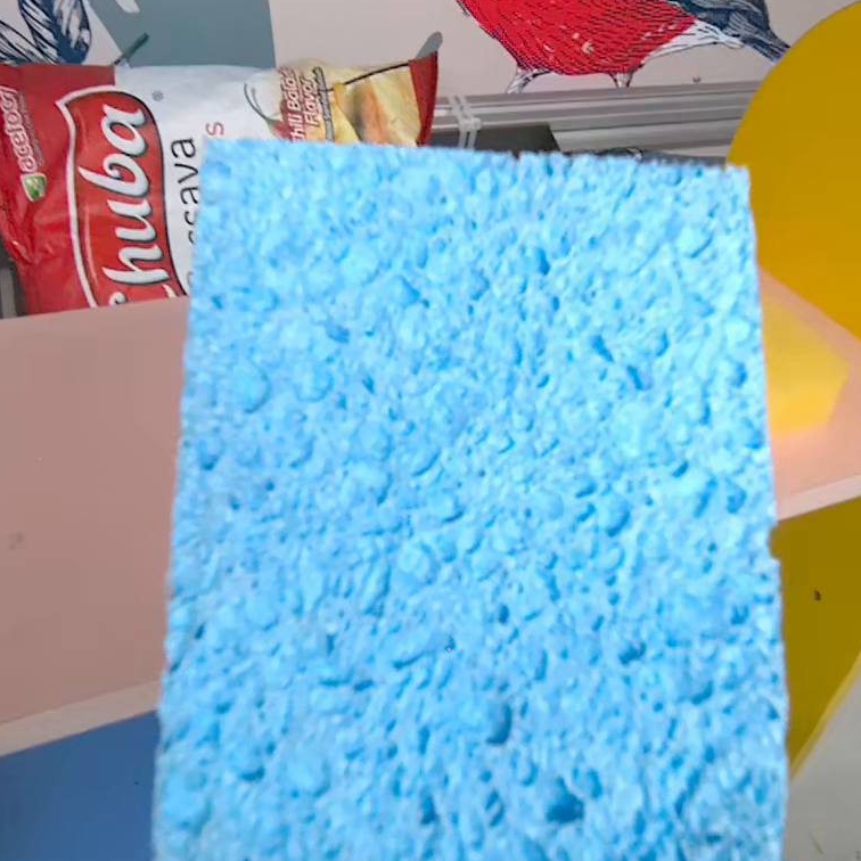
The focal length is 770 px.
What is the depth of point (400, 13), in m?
0.546
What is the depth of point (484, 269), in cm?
9.8
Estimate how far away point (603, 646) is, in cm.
8.9
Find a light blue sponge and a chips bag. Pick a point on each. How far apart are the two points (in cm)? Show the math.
Light blue sponge: pixel (474, 710), depth: about 8.7 cm
Chips bag: pixel (93, 136), depth: about 42.4 cm
Difference in the image plane: about 28.2 cm
Depth difference = 42.4 - 8.7 = 33.7 cm
Distance = sqrt(difference in the image plane^2 + depth difference^2) = sqrt(28.2^2 + 33.7^2) = 43.9 cm
